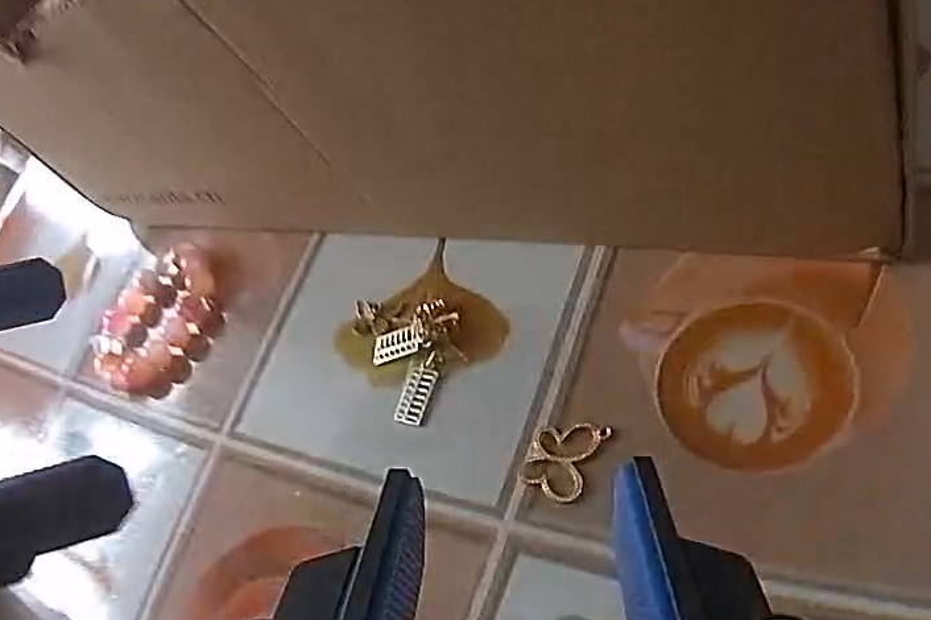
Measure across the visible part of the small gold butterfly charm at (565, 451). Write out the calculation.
Real size: about 1.8 cm
Edges: (543, 497), (579, 424)
Size in the image = sqrt((579 - 543)^2 + (497 - 424)^2) = 81 px
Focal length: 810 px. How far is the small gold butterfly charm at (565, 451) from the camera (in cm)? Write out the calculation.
Depth = focal length * real size / size in the image = 810 * 1.8 / 81 = 18.0 cm
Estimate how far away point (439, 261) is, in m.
0.225
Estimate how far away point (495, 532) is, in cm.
17.6
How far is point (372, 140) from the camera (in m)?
0.191
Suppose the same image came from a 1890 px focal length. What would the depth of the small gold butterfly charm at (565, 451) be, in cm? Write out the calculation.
Depth = focal length * real size / size in the image = 1890 * 1.8 / 81 = 42.0 cm
